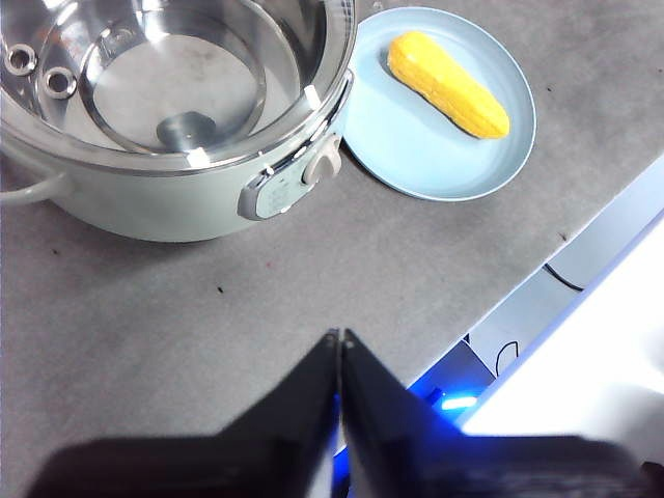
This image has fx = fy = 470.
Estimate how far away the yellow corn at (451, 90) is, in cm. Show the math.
Real size ≈ 13.2 cm
Opposite edges: (393, 41), (504, 135)
Size in pixels = √((504 - 393)² + (135 - 41)²) = 145 px
Depth = focal length · real size / size in pixels = 470 · 13.2 / 145 = 42.8 cm
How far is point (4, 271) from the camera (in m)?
0.346
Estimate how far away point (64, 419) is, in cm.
32.6
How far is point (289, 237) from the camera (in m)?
0.393
